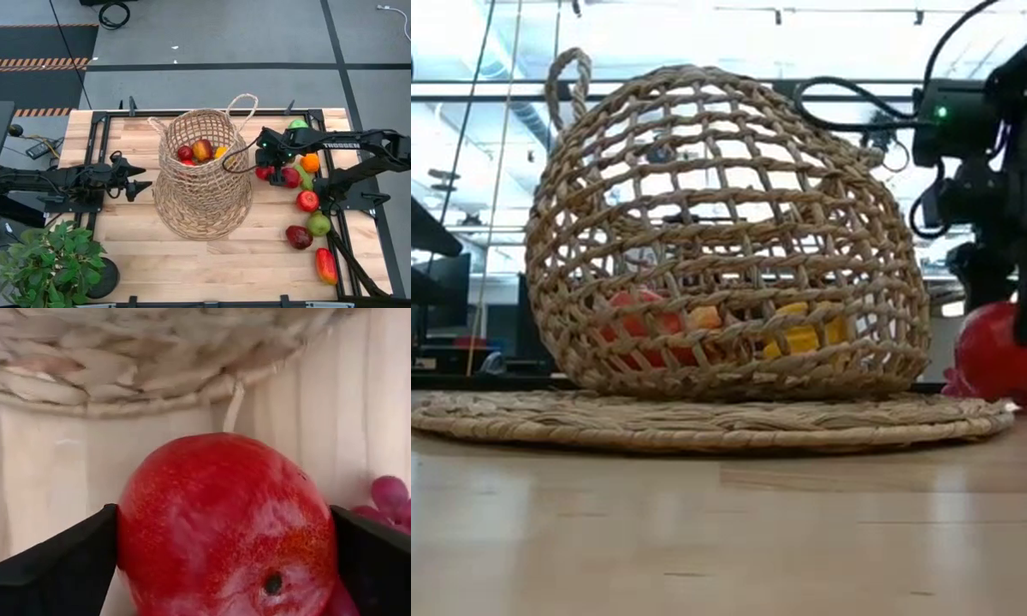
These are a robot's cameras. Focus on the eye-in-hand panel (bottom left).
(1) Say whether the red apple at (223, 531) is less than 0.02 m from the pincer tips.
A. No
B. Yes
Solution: A
